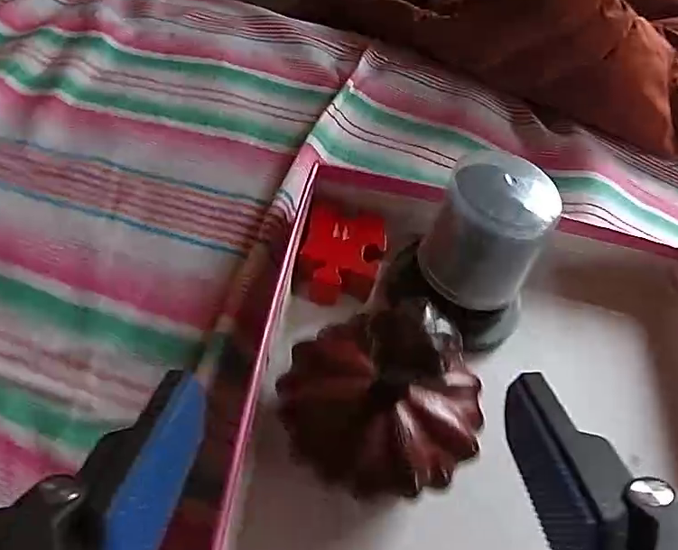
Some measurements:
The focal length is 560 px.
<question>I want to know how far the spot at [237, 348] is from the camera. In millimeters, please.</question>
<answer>approximately 199 millimeters</answer>
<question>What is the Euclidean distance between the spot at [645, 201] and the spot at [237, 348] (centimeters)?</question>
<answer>approximately 26.9 centimeters</answer>
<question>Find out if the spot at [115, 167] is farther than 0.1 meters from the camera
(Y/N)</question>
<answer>Y</answer>
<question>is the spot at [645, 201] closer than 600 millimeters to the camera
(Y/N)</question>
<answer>Y</answer>
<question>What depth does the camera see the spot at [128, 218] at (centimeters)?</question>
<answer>approximately 23.7 centimeters</answer>
